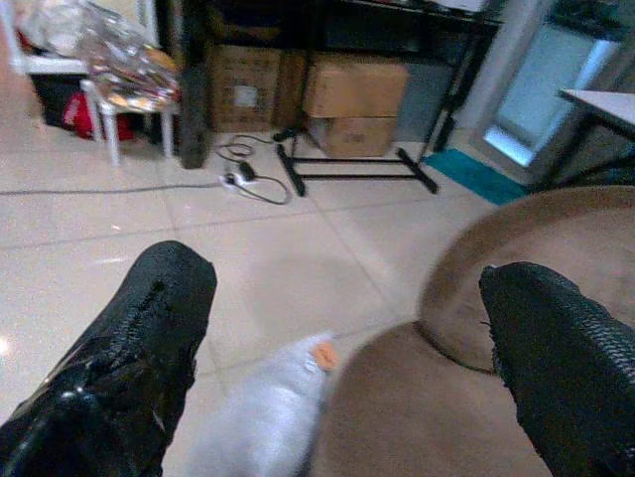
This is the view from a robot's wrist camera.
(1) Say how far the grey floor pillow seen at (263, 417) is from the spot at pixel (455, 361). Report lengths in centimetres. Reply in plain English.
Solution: 32.1 centimeters or so.
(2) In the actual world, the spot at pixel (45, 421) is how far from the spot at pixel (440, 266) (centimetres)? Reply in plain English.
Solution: Roughly 61.0 centimeters.
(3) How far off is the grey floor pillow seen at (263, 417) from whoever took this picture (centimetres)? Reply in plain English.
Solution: Roughly 56.1 centimeters.
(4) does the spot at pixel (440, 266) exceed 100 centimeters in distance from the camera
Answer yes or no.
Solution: No.
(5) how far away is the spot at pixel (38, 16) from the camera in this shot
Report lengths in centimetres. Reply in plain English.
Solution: Roughly 149.0 centimeters from the viewpoint.
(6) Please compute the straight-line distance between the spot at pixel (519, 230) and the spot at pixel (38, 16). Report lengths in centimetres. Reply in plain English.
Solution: They're about 180.7 centimeters apart.
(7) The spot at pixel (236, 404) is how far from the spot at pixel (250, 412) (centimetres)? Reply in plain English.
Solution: Somewhere around 4.8 centimeters.
